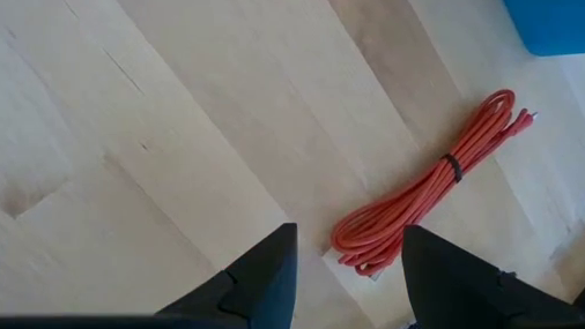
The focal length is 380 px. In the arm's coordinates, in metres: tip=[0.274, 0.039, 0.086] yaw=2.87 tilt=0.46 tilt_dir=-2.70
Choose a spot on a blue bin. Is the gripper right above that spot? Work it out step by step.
Blue bin: at (583, 10)
Where the gripper would land: (270, 198)
Gap right in the picture ≈ 0.176 m
Gap up in the picture ≈ 0.109 m
Picture right, in the arm's axes = (cos(yaw), sin(yaw)) = (cos(2.87), sin(2.87)) = (-0.963, 0.268)
Picture up, in the arm's axes = (-sin(yaw), cos(yaw)) = (-0.268, -0.963)
Move = gap right × picture right + gap up × picture up = 0.176 × (-0.963, 0.268) + 0.109 × (-0.268, -0.963) = (-0.199, -0.058) m
Target = tip + move = (0.274, 0.039) + (-0.199, -0.058) = (0.075, -0.019) m
Length of the move = √((-0.199)² + (-0.058)²) = 0.207 m
Lined up (within 0.02 m)? 0.207 ≥ 0.02, so no
